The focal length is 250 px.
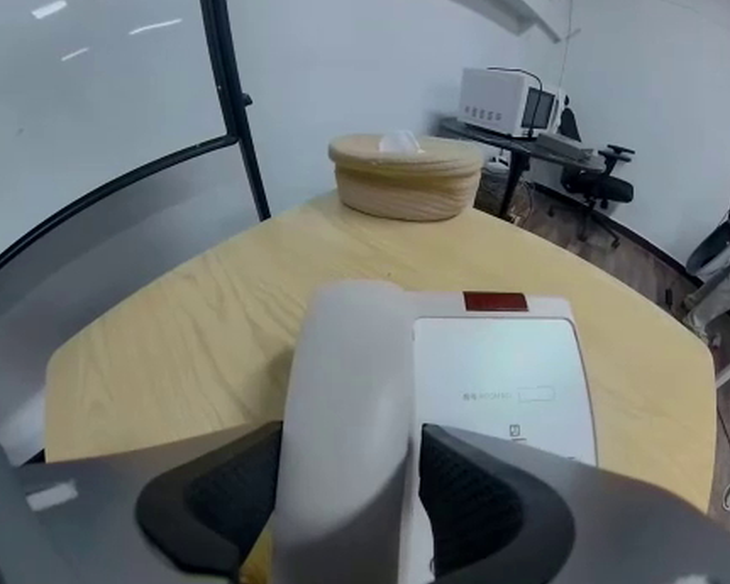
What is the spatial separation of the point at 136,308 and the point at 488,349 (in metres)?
0.37

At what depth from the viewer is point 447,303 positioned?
14.5 cm

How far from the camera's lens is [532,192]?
7.381 feet

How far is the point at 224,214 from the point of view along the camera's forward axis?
72.0cm

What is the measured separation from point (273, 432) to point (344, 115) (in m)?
1.02

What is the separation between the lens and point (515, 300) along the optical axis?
14.3 cm

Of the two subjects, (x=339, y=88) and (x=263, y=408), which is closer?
(x=263, y=408)

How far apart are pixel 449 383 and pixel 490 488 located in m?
0.07

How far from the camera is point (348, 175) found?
0.33 m

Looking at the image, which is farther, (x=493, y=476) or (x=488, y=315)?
(x=488, y=315)

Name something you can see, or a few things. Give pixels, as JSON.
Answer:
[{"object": "white telephone handset", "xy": [349, 371]}]

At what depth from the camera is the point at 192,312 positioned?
0.803 feet

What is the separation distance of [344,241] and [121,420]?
0.31 meters

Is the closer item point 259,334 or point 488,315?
point 488,315

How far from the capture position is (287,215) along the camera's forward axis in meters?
0.37

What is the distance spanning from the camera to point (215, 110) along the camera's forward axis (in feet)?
1.15

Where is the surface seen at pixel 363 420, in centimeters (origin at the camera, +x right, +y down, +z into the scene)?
(0.0, 4.4, 8.1)

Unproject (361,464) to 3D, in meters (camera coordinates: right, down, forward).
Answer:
(-0.001, 0.057, 0.074)
